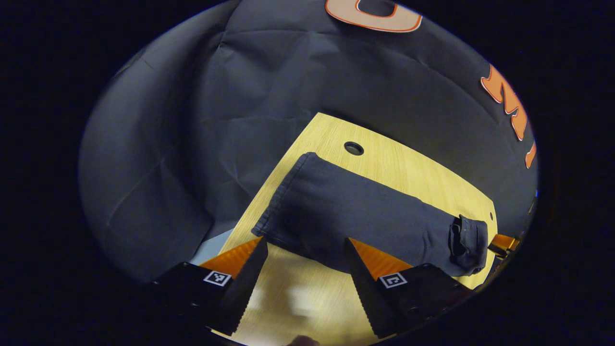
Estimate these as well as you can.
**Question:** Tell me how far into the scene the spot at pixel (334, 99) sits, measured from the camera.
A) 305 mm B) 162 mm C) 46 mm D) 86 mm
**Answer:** A

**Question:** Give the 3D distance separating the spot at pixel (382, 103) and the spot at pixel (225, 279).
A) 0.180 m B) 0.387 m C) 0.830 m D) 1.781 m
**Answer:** B

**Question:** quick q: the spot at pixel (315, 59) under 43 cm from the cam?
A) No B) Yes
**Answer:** B

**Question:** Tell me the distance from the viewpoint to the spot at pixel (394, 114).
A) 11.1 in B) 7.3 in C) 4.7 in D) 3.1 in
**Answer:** A

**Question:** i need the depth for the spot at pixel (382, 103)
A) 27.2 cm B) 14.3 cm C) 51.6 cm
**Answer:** A

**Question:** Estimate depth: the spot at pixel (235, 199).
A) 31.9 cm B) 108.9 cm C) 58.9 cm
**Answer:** C

